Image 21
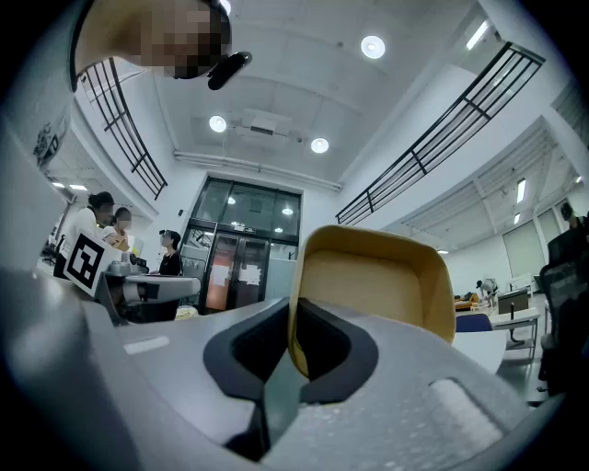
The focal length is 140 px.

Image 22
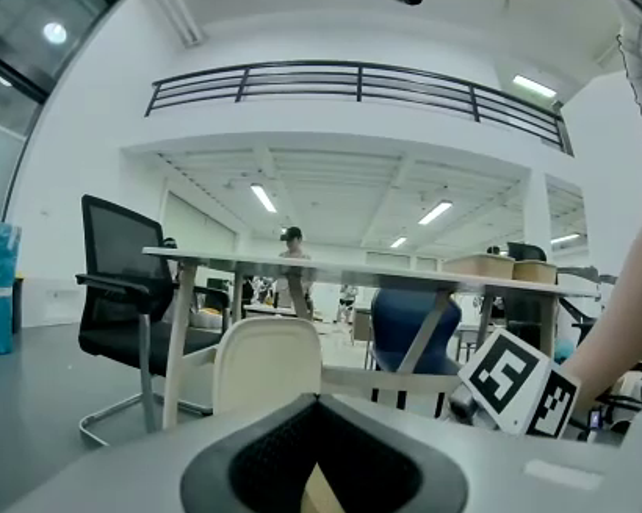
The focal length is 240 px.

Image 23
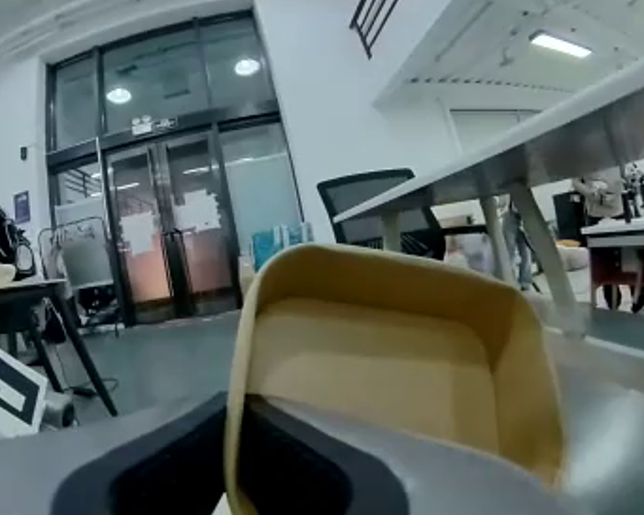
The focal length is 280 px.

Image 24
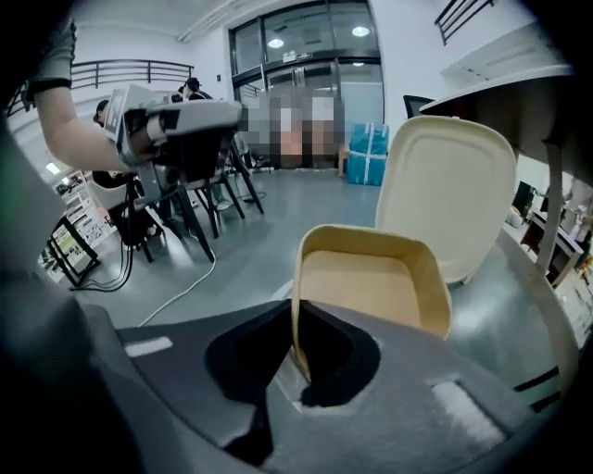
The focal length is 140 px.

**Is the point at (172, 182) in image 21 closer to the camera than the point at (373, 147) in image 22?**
no

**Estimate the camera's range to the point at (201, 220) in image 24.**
roughly 138 cm

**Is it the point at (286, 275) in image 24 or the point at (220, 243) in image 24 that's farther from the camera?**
the point at (220, 243) in image 24

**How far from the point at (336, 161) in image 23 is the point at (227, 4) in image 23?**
roughly 286 cm

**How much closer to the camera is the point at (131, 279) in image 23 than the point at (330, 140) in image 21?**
77 cm

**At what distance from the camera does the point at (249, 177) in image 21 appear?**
roughly 438 cm

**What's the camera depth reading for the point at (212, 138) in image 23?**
roughly 335 cm

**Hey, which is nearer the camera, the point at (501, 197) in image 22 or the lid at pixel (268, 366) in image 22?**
the lid at pixel (268, 366) in image 22

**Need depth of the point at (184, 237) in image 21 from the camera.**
roughly 348 cm

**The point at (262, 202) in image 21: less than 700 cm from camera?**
yes

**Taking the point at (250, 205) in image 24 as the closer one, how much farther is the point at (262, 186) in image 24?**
roughly 61 cm

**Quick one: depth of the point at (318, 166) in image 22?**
roughly 344 cm

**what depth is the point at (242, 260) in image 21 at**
roughly 375 cm

